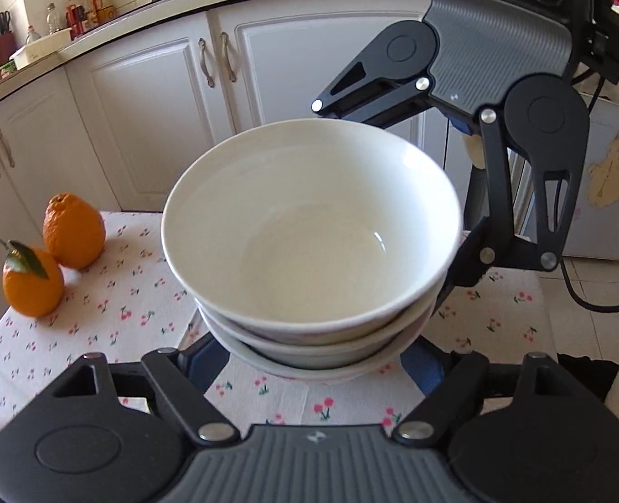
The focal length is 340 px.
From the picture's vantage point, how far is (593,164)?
68.6 cm

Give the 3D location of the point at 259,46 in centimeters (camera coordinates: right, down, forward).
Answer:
(-12.8, -51.1, 73.1)

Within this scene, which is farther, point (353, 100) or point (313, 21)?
point (313, 21)

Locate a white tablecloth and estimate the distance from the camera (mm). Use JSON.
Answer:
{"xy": [106, 310], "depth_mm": 299}

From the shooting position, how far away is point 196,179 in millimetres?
135

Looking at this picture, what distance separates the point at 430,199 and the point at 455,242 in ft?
0.116

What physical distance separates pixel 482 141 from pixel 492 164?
1.3 centimetres

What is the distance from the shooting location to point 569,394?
0.065 m

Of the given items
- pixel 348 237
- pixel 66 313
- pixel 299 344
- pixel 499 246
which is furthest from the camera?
pixel 66 313

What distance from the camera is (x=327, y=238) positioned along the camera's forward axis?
160mm

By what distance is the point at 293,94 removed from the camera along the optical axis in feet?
2.664

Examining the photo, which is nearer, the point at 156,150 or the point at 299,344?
the point at 299,344

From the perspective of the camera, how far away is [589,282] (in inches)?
34.02

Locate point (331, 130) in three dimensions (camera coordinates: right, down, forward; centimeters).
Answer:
(1.0, -5.7, 15.3)

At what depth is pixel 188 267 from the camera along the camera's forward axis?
0.110m

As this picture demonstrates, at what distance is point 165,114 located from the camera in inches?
36.14

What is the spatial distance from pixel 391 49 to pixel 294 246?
11.9 centimetres

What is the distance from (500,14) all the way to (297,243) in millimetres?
151
